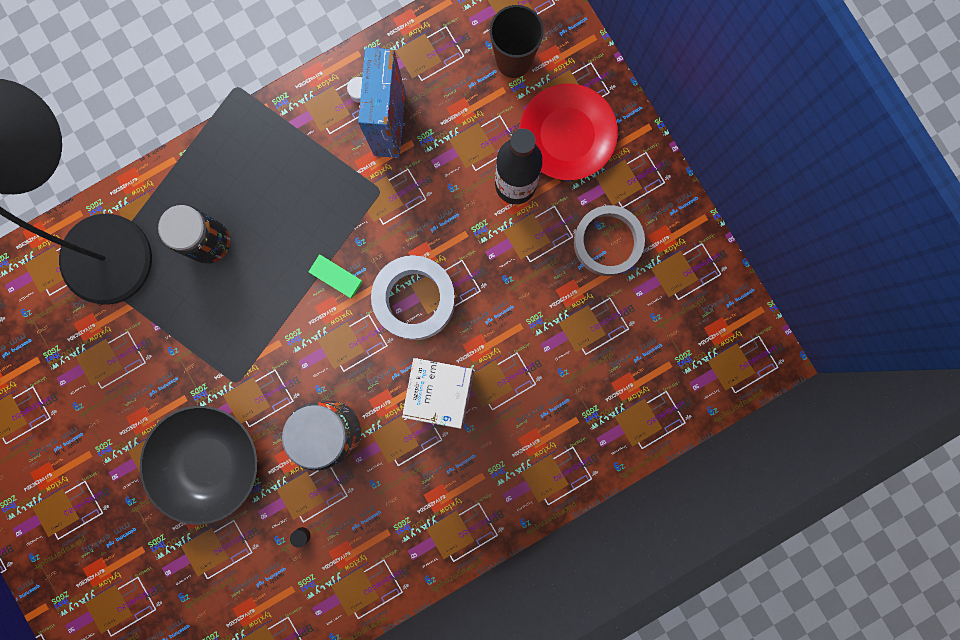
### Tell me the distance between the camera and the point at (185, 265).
4.2 ft

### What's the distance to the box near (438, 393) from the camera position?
3.4 ft

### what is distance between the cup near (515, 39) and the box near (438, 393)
1.8 ft

